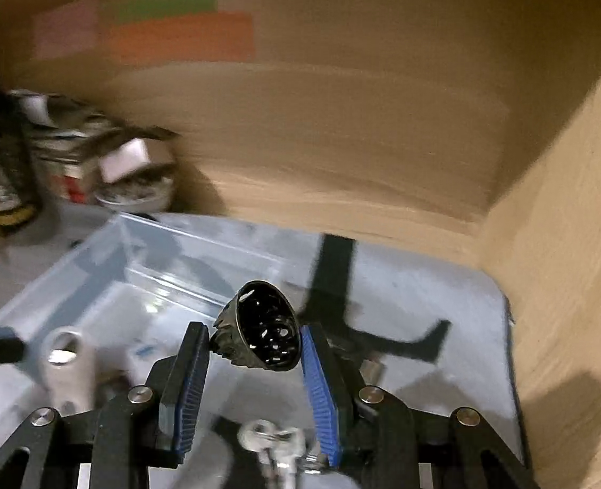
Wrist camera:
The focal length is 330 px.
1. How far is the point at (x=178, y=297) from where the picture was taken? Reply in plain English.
The z-distance from the camera to the point at (x=178, y=297) is 0.293 m.
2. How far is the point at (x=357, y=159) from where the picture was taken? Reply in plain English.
The z-distance from the camera to the point at (x=357, y=159) is 0.396 m.
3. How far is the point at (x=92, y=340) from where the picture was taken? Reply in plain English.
The z-distance from the camera to the point at (x=92, y=340) is 0.235 m.
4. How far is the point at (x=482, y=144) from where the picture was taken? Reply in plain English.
The z-distance from the camera to the point at (x=482, y=144) is 0.348 m.
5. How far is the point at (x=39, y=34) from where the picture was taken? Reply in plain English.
The z-distance from the camera to the point at (x=39, y=34) is 0.325 m.
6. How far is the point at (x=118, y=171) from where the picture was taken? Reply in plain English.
The z-distance from the camera to the point at (x=118, y=171) is 0.364 m.
